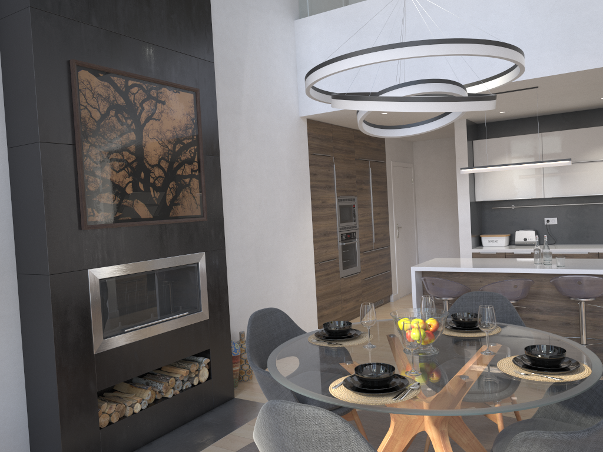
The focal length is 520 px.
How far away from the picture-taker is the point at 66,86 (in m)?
3.01

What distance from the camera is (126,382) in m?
3.70

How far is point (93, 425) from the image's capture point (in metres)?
3.10

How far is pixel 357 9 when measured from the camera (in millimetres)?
5327

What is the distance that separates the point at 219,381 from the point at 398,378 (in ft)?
7.57

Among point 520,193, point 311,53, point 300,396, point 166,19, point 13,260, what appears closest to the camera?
point 300,396

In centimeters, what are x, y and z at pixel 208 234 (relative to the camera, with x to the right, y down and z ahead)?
(-71, 7, 399)

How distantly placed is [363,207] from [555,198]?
2.42 metres

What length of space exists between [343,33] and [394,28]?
57cm

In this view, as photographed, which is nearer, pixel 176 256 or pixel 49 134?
pixel 49 134

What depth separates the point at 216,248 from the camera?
4064mm

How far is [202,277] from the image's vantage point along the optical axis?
3.92 meters

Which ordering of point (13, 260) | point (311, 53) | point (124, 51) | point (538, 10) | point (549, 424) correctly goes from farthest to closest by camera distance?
point (311, 53) → point (538, 10) → point (124, 51) → point (13, 260) → point (549, 424)

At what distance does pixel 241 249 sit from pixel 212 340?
1.07 m

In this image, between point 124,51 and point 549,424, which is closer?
point 549,424

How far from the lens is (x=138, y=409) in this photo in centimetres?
339

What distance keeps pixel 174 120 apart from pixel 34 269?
139 centimetres

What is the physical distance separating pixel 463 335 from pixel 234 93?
10.2 ft

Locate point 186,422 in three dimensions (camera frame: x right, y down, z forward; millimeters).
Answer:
(-821, 1413, 3745)

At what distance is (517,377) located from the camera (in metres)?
2.09

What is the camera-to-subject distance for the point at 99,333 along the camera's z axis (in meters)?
3.14

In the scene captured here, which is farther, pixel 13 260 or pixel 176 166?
pixel 176 166

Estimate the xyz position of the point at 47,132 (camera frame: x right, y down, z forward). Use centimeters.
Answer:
(-141, -52, 291)
